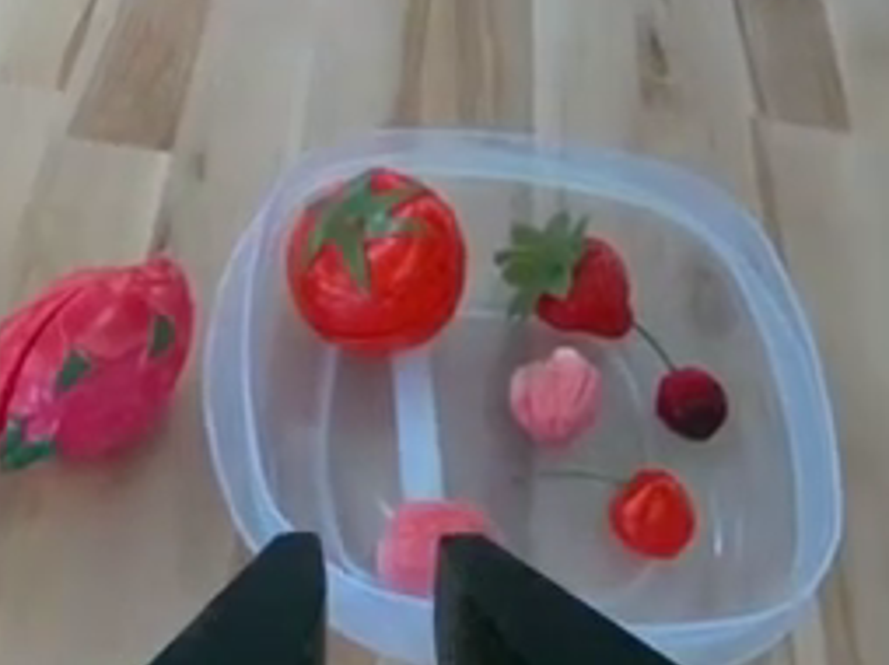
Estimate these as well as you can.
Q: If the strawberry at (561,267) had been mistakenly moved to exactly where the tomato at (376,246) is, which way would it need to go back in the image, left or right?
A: right
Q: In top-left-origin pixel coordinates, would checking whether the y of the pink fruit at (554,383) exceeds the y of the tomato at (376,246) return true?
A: yes
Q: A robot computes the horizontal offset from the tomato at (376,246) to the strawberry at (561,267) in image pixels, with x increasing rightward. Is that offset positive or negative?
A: positive
